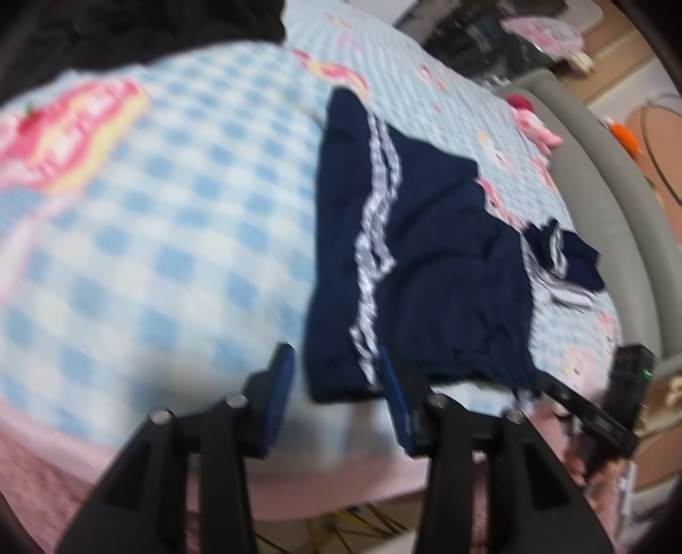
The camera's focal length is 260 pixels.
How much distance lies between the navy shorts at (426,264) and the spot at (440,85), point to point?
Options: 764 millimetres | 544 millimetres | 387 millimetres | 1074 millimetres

764 millimetres

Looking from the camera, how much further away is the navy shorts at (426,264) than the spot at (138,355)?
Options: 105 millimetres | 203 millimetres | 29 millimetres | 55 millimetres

105 millimetres

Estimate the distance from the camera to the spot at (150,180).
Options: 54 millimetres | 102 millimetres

102 millimetres

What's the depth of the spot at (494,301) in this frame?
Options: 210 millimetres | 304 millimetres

210 millimetres

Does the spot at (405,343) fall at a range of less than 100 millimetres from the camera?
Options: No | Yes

No

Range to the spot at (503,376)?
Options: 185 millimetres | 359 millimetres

185 millimetres

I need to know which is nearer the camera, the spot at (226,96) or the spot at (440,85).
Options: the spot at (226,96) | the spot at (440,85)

the spot at (226,96)

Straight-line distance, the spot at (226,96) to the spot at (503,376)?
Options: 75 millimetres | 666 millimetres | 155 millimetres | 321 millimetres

321 millimetres

